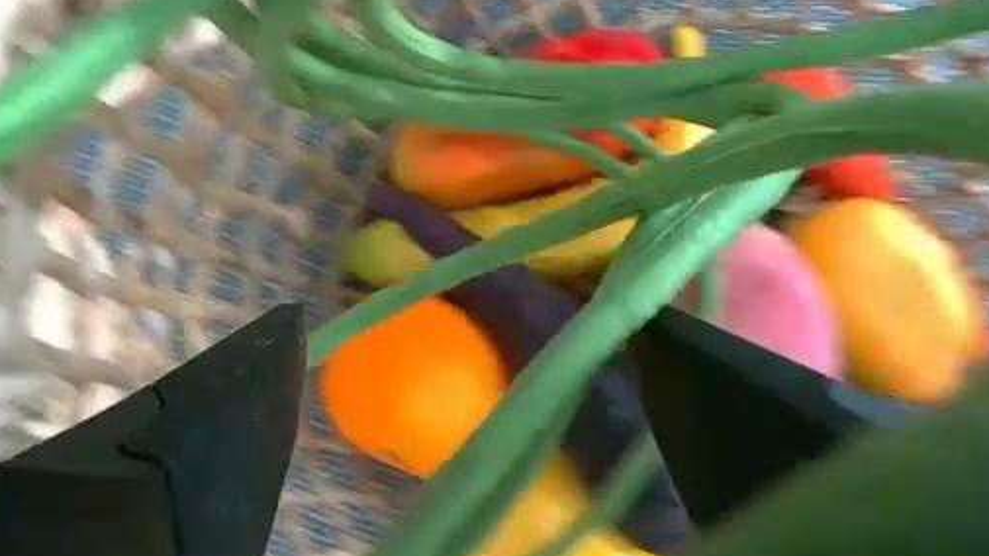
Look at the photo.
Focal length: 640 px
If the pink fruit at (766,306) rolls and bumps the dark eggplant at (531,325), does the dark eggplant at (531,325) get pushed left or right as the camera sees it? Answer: left
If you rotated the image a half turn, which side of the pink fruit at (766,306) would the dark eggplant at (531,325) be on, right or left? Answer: right
